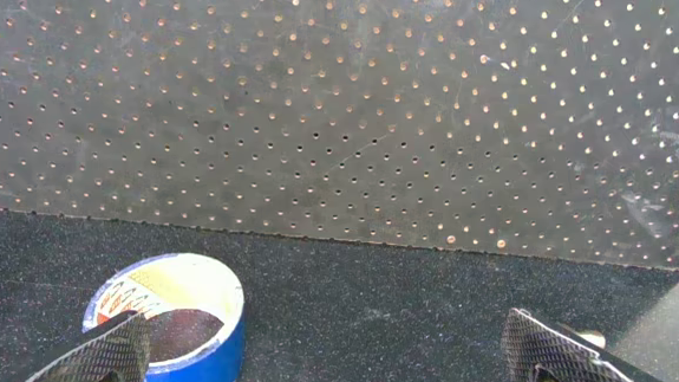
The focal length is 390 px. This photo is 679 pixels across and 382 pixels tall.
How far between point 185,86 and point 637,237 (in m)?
0.45

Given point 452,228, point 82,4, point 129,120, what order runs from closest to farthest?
point 82,4
point 129,120
point 452,228

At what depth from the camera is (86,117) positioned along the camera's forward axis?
32.7 cm

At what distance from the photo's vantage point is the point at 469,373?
0.27 meters

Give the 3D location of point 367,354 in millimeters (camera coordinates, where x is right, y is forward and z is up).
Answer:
(20, 273, -116)

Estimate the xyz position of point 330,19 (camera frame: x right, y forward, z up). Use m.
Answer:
(-0.007, 0.299, 0.131)

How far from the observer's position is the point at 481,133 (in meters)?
0.34

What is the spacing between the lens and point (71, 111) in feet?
1.06

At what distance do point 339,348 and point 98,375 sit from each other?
220 mm

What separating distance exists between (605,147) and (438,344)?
0.23 meters

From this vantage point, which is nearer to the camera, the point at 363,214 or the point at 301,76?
the point at 301,76

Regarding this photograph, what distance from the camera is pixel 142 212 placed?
36.6 centimetres

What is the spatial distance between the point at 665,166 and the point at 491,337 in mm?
232

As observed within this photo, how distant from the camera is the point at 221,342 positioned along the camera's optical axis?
8.40 inches

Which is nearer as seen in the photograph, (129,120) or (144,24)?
(144,24)

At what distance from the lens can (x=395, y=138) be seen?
339 millimetres

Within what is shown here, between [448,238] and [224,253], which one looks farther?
[448,238]

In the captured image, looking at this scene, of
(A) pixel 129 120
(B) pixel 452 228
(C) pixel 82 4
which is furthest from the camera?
(B) pixel 452 228

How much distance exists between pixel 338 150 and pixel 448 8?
14.0cm

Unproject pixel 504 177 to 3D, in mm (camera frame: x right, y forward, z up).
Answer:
(151, 358, 12)

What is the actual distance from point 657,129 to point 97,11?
474mm

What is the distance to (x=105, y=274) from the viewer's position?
12.08 inches

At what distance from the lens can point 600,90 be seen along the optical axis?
329 mm
